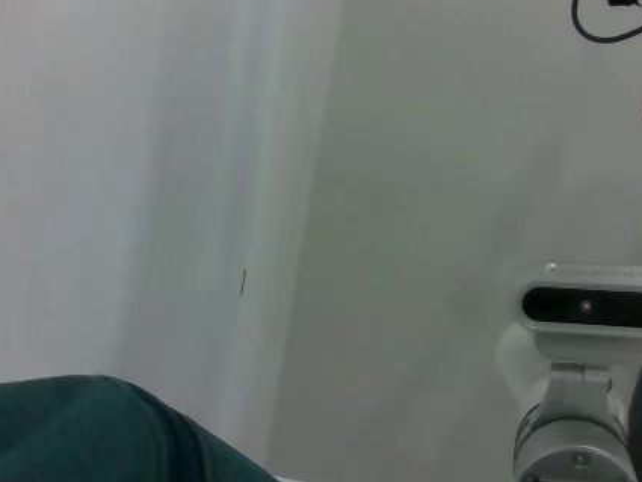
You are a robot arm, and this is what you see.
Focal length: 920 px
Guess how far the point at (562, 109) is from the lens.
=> 5.5 ft
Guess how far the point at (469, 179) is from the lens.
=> 5.4 ft
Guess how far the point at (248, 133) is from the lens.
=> 4.0 ft
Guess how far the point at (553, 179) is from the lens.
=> 5.5 ft
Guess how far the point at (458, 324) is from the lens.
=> 5.4 ft
